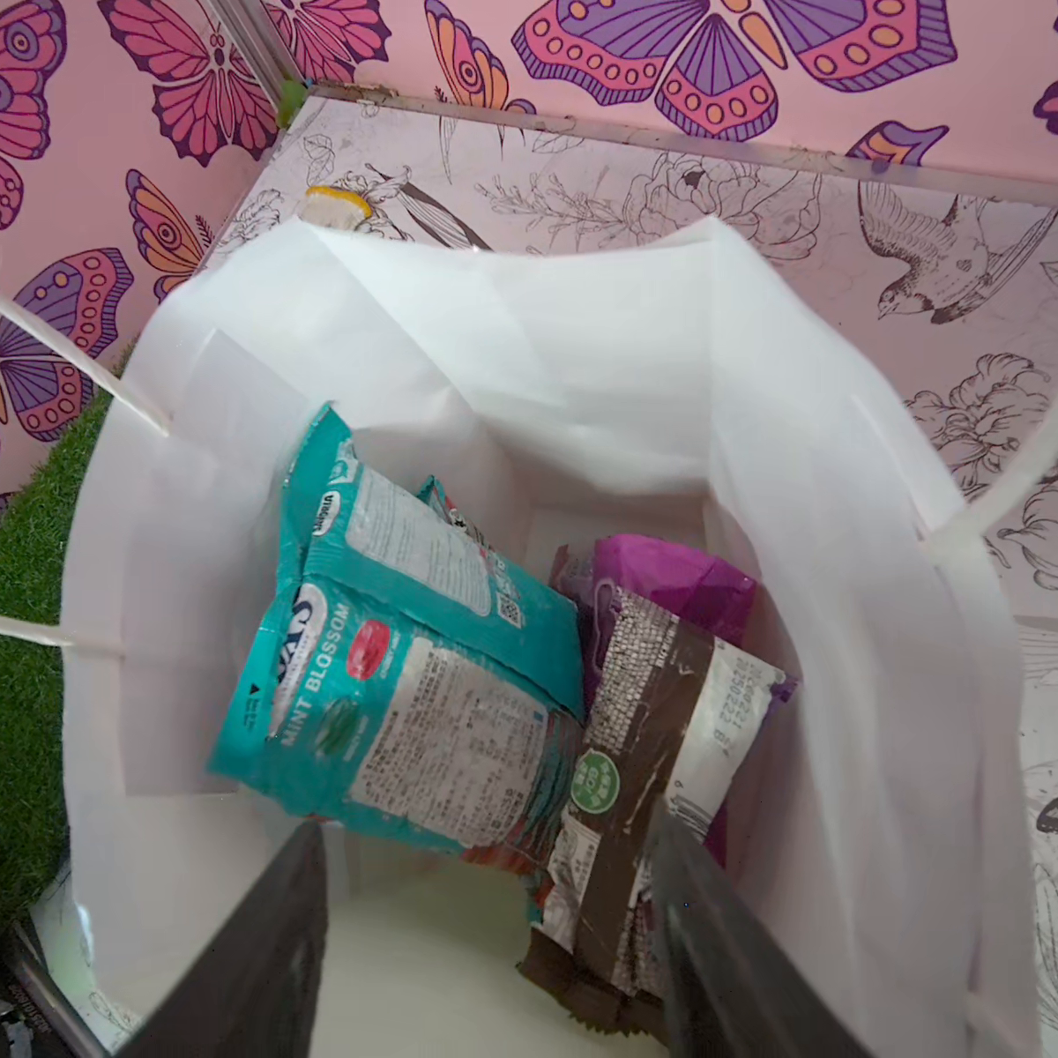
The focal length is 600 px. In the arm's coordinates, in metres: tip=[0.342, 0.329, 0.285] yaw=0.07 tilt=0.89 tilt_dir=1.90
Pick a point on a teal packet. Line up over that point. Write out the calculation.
Teal packet: pixel (414, 696)
Spot straight below the gripper: (580, 823)
Error right in the picture ≈ -0.048 m
Error up in the picture ≈ 0.032 m
Picture right, in the arm's axes = (cos(yaw), sin(yaw)) = (cos(0.07), sin(0.07)) = (0.998, 0.070)
Picture up, in the arm's axes = (-sin(yaw), cos(yaw)) = (-0.070, 0.998)
Move = error right × picture right + error up × picture up = -0.048 × (0.998, 0.070) + 0.032 × (-0.070, 0.998) = (-0.050, 0.029) m
Goal = tip + move = (0.342, 0.329) + (-0.050, 0.029) = (0.292, 0.358) m
Distance to move = √((-0.050)² + 0.029²) = 0.058 m
Lined up before the move (within 0.02 m)? 0.058 ≥ 0.02, so no
